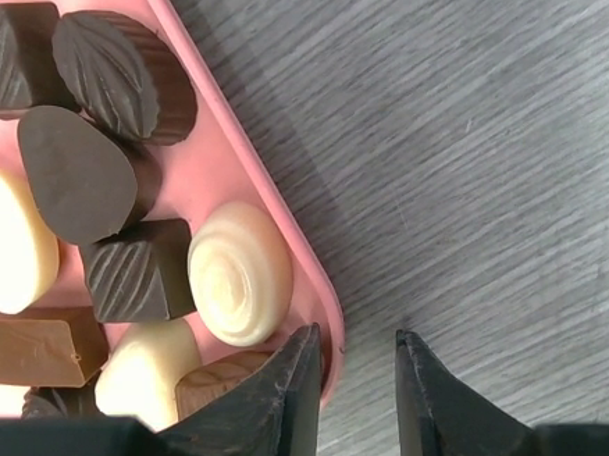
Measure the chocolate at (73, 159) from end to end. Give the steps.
True size ≈ 3.2 cm
Edge pixels: (53, 106), (104, 237)
Size in the image = √((104 − 53)² + (237 − 106)²) = 141 px
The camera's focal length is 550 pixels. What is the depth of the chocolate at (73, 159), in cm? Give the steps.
Distance = focal length × true size / size in the image = 550 × 3.2 / 141 = 12.5 cm
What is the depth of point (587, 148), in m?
0.13
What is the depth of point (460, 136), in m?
0.13
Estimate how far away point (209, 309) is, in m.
0.14
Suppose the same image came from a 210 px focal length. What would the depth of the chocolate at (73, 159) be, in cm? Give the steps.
Distance = focal length × true size / size in the image = 210 × 3.2 / 141 = 4.8 cm
